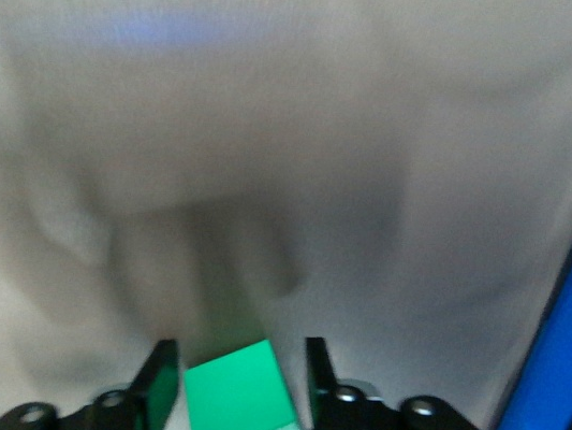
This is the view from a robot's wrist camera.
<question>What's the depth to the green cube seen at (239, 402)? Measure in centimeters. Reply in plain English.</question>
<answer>Looking through the camera, the green cube seen at (239, 402) is about 14.8 centimeters away.</answer>
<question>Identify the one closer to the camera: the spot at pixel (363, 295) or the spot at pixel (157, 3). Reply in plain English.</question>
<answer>Measured from the camera, the closer of the spot at pixel (363, 295) and the spot at pixel (157, 3) is the spot at pixel (157, 3).</answer>
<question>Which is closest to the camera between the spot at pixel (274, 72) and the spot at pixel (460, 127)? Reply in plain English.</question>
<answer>Between the spot at pixel (460, 127) and the spot at pixel (274, 72), the nearer to the camera turns out to be the spot at pixel (274, 72).</answer>
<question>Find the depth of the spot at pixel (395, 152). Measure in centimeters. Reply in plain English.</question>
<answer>The distance between the lens and the spot at pixel (395, 152) is 14.6 centimeters.</answer>
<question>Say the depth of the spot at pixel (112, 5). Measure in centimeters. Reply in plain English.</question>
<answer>The range from the camera to the spot at pixel (112, 5) is 10.4 centimeters.</answer>
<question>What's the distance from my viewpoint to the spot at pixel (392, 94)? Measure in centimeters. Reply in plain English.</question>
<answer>The picture puts the spot at pixel (392, 94) at a depth of 13.5 centimeters.</answer>
